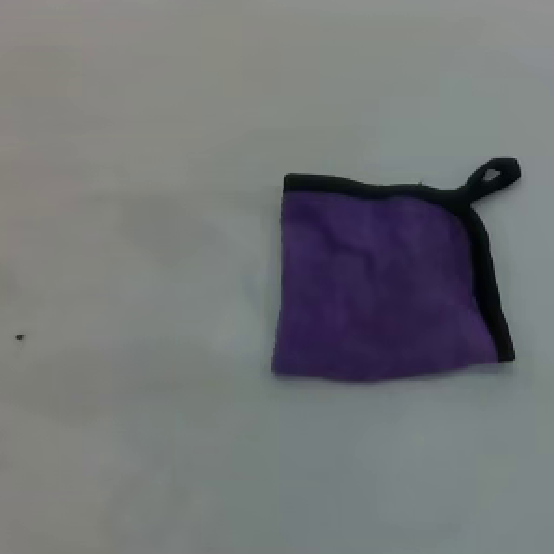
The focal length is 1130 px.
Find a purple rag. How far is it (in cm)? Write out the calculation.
Position in the image: (391, 294)
Endpoints: (283, 269), (491, 269)
Size in the image = 491 - 283 = 208 px
True size ≈ 10.5 cm
Distance = focal length · true size / size in the image = 1130 · 10.5 / 208 = 57.0 cm
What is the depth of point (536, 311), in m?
0.57
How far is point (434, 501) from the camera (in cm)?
52.0
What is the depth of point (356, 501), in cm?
52.0
